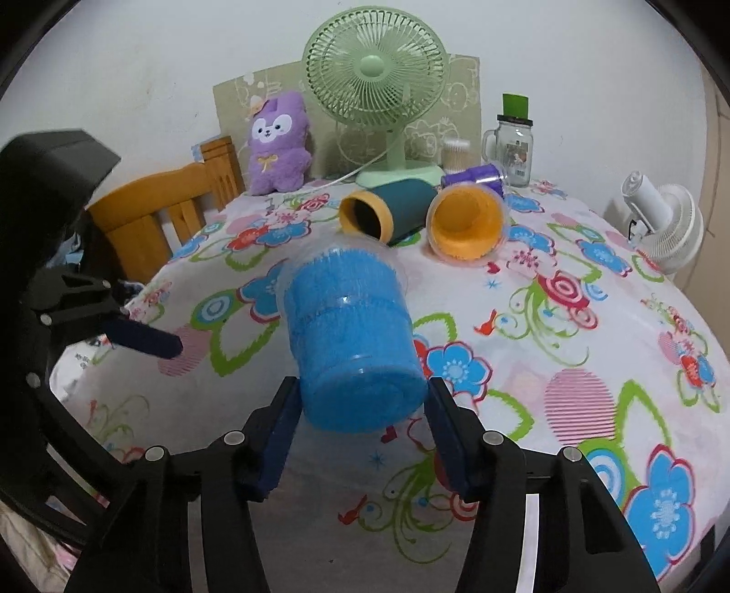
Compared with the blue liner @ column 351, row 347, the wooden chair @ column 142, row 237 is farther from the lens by 52.8 centimetres.
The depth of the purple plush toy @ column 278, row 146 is 45.4 centimetres.
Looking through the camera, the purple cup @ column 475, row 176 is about 30.0 centimetres away.
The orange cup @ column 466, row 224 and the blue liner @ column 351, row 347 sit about 24.3 centimetres from each other.
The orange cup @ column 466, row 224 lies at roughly 28.4 centimetres from the camera.
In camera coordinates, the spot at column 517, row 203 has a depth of 37.2 centimetres.
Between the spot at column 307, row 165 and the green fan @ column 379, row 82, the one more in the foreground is the green fan @ column 379, row 82.
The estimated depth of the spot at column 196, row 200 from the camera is 58.6 centimetres.
